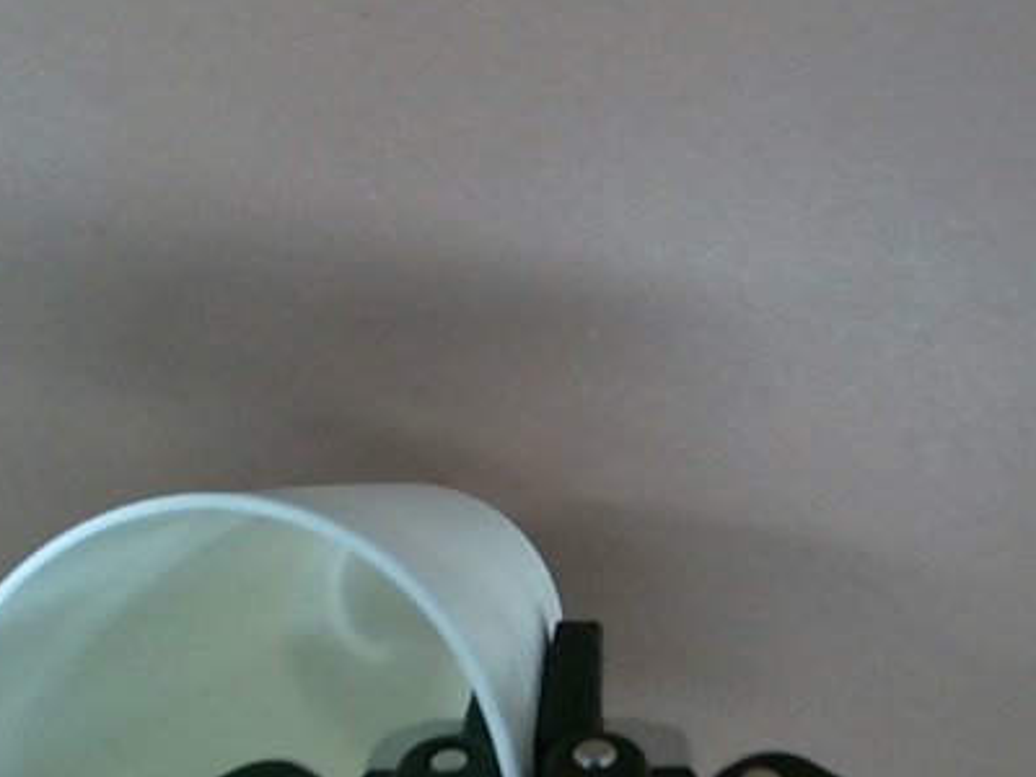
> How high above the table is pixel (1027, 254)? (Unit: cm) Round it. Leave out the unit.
0
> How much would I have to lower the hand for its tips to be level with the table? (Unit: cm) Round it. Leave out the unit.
7
